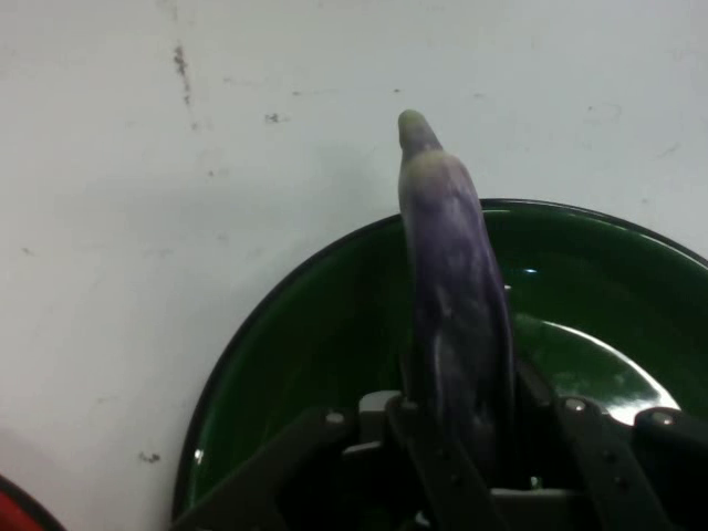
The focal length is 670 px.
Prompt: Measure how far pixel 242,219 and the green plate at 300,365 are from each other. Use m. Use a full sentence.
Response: From pixel 242,219 to the green plate at 300,365 it is 0.081 m.

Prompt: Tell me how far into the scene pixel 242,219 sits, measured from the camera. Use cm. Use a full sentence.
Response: Relative to the camera, pixel 242,219 sits at a depth of 28.8 cm.

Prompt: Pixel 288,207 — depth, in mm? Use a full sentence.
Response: Pixel 288,207 appears at a camera distance of 290 mm.

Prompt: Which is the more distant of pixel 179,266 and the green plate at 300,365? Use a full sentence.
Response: Between pixel 179,266 and the green plate at 300,365, the one lying at greater depth is pixel 179,266.

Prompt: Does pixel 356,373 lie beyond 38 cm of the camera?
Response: no

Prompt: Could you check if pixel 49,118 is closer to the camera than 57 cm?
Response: yes

